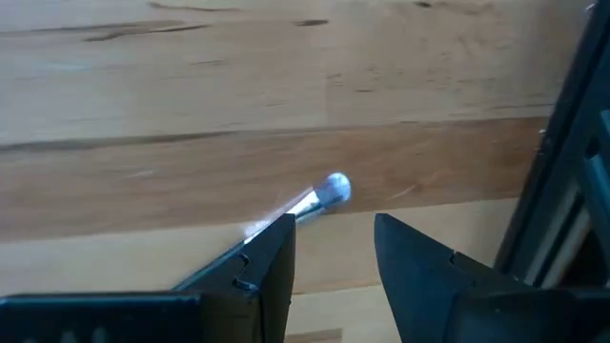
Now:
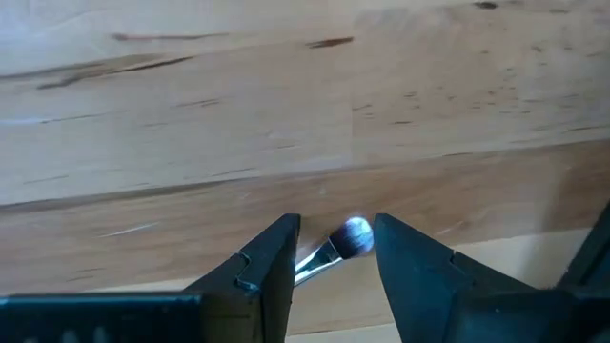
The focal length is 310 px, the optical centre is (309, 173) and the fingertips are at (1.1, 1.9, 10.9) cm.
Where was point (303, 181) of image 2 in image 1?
[286, 137]
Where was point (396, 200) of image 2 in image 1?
[363, 160]
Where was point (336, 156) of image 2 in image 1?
[314, 117]
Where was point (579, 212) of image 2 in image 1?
[508, 183]
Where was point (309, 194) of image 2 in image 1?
[292, 149]
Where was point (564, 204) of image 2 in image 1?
[494, 174]
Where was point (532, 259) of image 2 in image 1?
[476, 226]
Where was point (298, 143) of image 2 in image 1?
[283, 103]
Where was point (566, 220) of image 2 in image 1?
[499, 189]
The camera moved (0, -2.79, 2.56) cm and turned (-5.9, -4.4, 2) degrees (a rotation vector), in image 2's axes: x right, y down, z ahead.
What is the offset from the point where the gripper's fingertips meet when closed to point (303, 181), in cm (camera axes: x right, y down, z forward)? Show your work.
Match in image 1: (286, 137)
Lens distortion: small
With the camera's turn undone = (286, 137) rotated by (5.9, 4.4, -2) degrees = (308, 105)
Disparity in y = 105 - 181 = -76 px
Pixels from centre = 105 - 173 = -68 px
Depth = (focal length * move down - pixels from centre * move ahead) / disparity = (310 * (-2.79) - (-68) * 2.56) / (-76) = (-864.9 - (-174.08)) / (-76) = -690.82 / (-76) = 9.1 cm
Right of the camera = (x - centre x) * depth / focal length = (303 - 309) * 9.1 / 310 = -0.2 cm
Down from the camera = (y - centre y) * depth / focal length = (181 - 173) * 9.1 / 310 = 0.2 cm
From the fingertips = (right, down, depth) - fingertips = (-0.2, 0.2, 9.1) - (1.1, 1.9, 10.9) = (-1.3, -1.7, -1.8) cm
Between the fingers? no
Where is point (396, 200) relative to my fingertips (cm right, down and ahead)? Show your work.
Match in image 1: (363, 160)
Lens distortion: small
With the camera's turn undone = (363, 160) rotated by (5.9, 4.4, -2) degrees = (388, 125)
Disparity in y = 125 - 200 = -75 px
Pixels from centre = 125 - 173 = -48 px
Depth = (focal length * move down - pixels from centre * move ahead) / disparity = (310 * (-2.79) - (-48) * 2.56) / (-75) = (-864.9 - (-122.88)) / (-75) = -742.02 / (-75) = 9.9 cm
Right of the camera = (x - centre x) * depth / focal length = (396 - 309) * 9.9 / 310 = 2.8 cm
Down from the camera = (y - centre y) * depth / focal length = (200 - 173) * 9.9 / 310 = 0.9 cm
From the fingertips = (right, down, depth) - fingertips = (2.8, 0.9, 9.9) - (1.1, 1.9, 10.9) = (1.7, -1.0, -1.0) cm
Between the fingers? maybe
